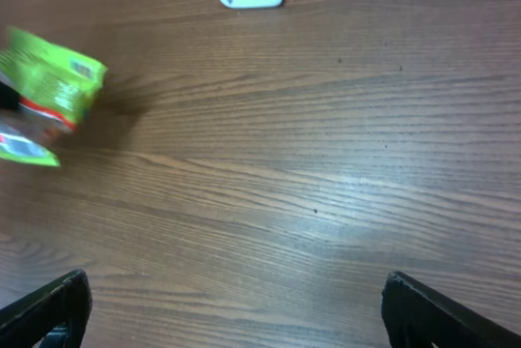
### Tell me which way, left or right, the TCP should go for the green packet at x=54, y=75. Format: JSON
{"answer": "left"}

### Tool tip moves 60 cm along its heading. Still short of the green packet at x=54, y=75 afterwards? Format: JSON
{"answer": false}

